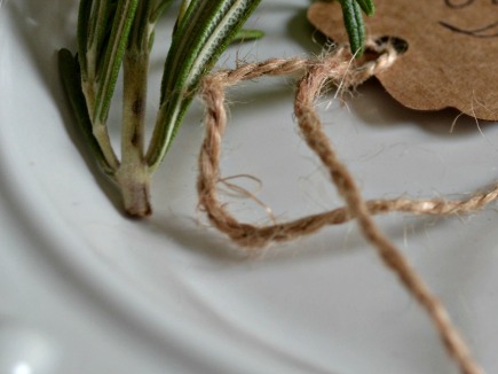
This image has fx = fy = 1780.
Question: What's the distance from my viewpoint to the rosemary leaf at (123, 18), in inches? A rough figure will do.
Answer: 10 inches

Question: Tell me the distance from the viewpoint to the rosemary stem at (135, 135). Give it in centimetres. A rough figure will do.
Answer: 26 centimetres

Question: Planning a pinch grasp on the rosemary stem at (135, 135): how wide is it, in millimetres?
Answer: 4 millimetres

